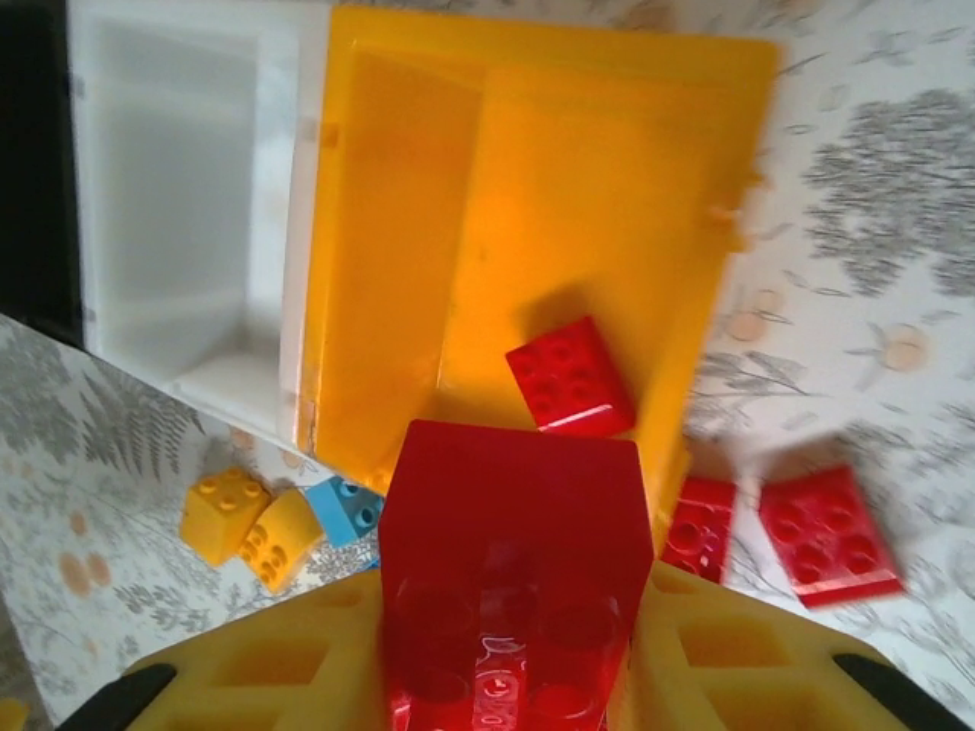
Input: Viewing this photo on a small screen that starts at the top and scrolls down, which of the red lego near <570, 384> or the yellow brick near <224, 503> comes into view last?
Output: the yellow brick
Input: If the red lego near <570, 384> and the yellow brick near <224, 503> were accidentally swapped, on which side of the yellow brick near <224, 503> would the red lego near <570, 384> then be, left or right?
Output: left
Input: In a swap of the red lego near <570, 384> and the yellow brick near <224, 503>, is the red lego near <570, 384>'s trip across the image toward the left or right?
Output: left
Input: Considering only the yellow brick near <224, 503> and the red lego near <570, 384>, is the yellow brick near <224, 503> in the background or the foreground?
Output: the background
